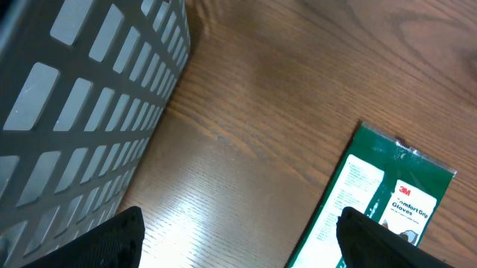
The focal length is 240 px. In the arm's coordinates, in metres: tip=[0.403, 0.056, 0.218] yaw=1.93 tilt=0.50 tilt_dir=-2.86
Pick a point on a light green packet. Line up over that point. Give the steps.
Light green packet: pixel (390, 182)
Spot straight below the gripper: (232, 166)
Gap right in the image ≈ 0.205 m
Gap up in the image ≈ -0.019 m
Image right, in the arm's axes = (cos(yaw), sin(yaw)) = (cos(1.93), sin(1.93)) = (-0.352, 0.936)
Image up, in the arm's axes = (-sin(yaw), cos(yaw)) = (-0.936, -0.352)
Move = gap right × image right + gap up × image up = 0.205 × (-0.352, 0.936) + (-0.019) × (-0.936, -0.352) = (-0.054, 0.199) m
Goal = tip + move = (0.403, 0.056) + (-0.054, 0.199) = (0.349, 0.255) m
Distance to move = √((-0.054)² + 0.199²) = 0.206 m
Lined up to begin with (within 0.02 m)? 0.206 ≥ 0.02, so no
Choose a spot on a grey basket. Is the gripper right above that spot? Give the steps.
Grey basket: pixel (95, 52)
Spot straight below the gripper: (232, 166)
Gap right in the image ≈ -0.065 m
Gap up in the image ≈ 0.070 m
Image right, in the arm's axes = (cos(yaw), sin(yaw)) = (cos(1.93), sin(1.93)) = (-0.352, 0.936)
Image up, in the arm's axes = (-sin(yaw), cos(yaw)) = (-0.936, -0.352)
Move = gap right × image right + gap up × image up = -0.065 × (-0.352, 0.936) + 0.070 × (-0.936, -0.352) = (-0.043, -0.085) m
Goal = tip + move = (0.403, 0.056) + (-0.043, -0.085) = (0.360, -0.029) m
Distance to move = √((-0.043)² + (-0.085)²) = 0.095 m
Lined up (within 0.02 m)? 0.095 ≥ 0.02, so no
